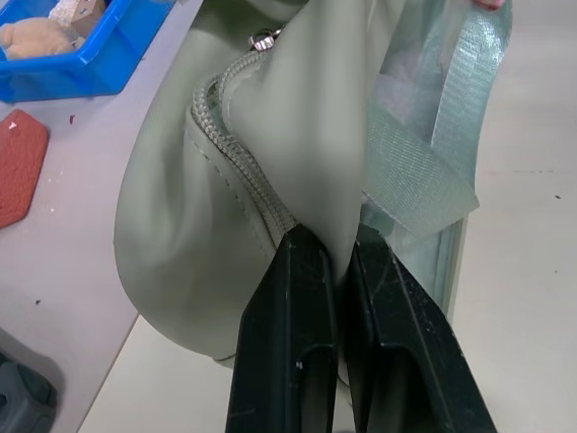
**Estimate the camera's range to the point at (129, 346).**
Approx. 264 mm.

**Find the depth of the point at (348, 201).**
Approx. 73 mm.

**Need to know if the point at (174, 125) is further from the camera than the point at (79, 16). (Y/N)**
N.

**i need the depth for the point at (313, 259)**
Approx. 73 mm.

**Along the viewing direction, how far away is the point at (566, 429)?**
Approx. 158 mm.

**how far is it the point at (348, 201) to the point at (174, 125)**
Approx. 53 mm.

